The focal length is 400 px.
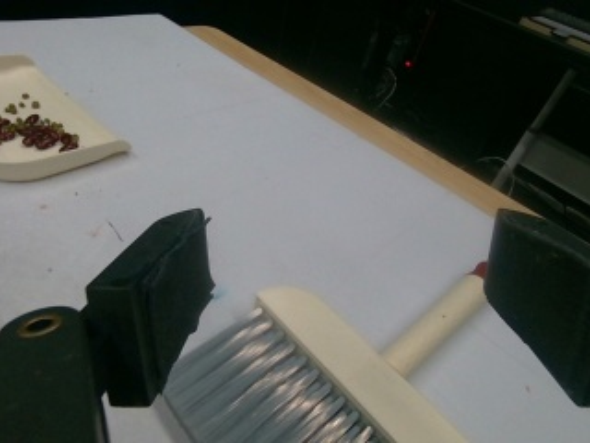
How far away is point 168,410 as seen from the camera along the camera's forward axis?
202 millimetres

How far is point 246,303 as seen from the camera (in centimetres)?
25.8

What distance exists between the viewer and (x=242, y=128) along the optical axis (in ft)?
1.384

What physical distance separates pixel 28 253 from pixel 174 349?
221 mm

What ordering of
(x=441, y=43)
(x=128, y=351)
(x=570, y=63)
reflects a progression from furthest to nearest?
(x=441, y=43) > (x=570, y=63) > (x=128, y=351)

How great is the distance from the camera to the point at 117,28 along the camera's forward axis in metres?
0.545

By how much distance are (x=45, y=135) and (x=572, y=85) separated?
1.563 metres

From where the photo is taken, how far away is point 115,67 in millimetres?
462

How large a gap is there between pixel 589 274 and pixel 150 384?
0.260ft

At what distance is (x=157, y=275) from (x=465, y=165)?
6.113 ft

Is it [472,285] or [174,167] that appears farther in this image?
[174,167]

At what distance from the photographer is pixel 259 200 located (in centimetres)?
33.8

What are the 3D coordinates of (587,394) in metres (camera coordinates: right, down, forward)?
(0.052, 0.031, 0.068)

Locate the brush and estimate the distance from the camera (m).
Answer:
(323, 368), 0.209 m

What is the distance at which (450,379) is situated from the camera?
9.60 inches

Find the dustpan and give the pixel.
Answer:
(26, 154)

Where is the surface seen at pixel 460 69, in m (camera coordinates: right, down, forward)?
(0.715, -0.658, 1.689)

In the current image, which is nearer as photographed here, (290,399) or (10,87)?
(290,399)

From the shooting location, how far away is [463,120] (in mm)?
1711
